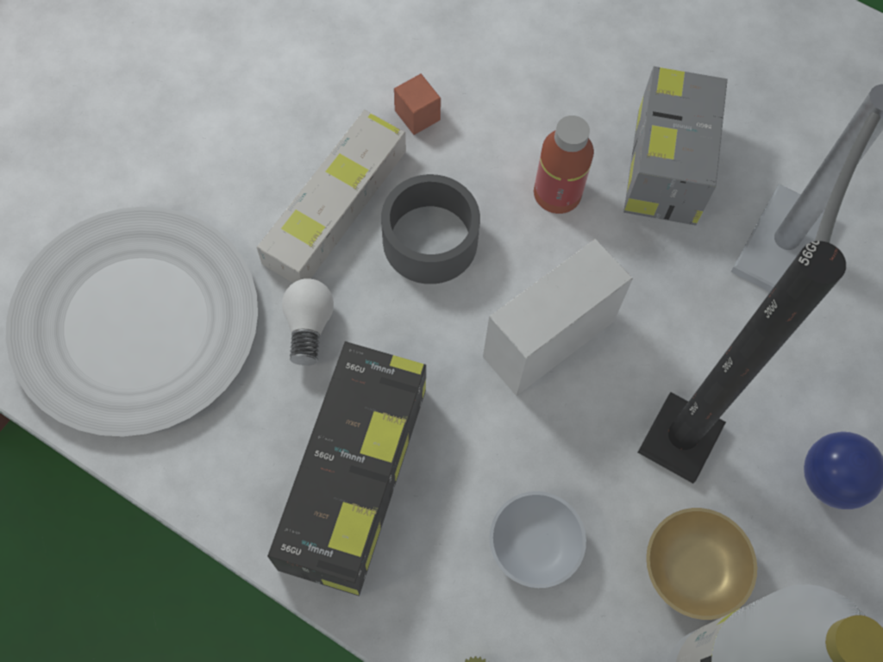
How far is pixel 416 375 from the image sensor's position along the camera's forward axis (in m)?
0.903

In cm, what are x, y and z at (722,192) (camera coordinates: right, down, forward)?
(27.8, -13.7, 105.6)

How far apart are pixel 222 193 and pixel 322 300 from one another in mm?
174

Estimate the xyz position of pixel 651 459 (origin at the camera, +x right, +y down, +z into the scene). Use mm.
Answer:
(186, 114, 945)

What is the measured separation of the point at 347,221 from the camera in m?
1.016

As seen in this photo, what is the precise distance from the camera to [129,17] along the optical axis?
1121mm

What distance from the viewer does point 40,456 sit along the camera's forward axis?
5.916 ft

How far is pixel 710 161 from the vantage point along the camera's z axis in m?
0.980

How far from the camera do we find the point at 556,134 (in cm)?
94.9

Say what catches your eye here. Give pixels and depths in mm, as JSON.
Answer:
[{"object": "bulb", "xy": [306, 318], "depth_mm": 953}, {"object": "box", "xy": [349, 469], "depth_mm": 871}]

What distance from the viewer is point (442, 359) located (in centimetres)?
98.3

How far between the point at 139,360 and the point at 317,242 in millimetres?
195

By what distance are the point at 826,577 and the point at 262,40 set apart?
2.486 ft

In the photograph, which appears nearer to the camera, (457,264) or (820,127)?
(457,264)

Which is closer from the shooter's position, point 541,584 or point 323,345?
point 541,584

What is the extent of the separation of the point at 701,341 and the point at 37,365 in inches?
23.94

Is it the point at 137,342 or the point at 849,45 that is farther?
the point at 849,45

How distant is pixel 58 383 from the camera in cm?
95.5
